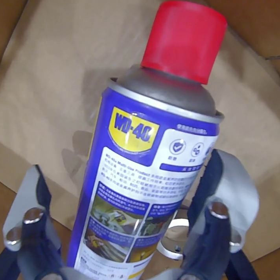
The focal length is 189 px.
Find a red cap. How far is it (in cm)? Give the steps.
Location: (184, 42)
Opposite edges: (175, 74), (196, 3)
Apparent span = √((196 - 175)² + (74 - 3)²) = 74 px
True span ≈ 2.8 cm
Depth = focal length · true span / apparent span = 189 · 2.8 / 74 = 7.2 cm
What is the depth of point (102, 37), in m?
0.119
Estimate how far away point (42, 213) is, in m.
0.084
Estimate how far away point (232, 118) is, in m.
0.129
